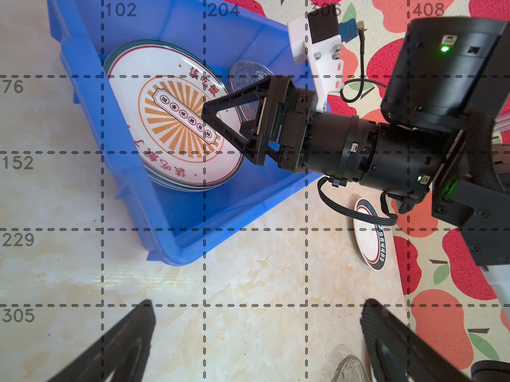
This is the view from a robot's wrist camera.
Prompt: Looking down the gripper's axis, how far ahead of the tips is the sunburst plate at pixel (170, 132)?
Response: About 19.8 centimeters.

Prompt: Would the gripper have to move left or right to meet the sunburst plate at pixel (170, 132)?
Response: Looks like left.

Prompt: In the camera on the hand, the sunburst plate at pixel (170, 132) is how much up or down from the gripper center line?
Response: I'd say 2.7 centimeters up.

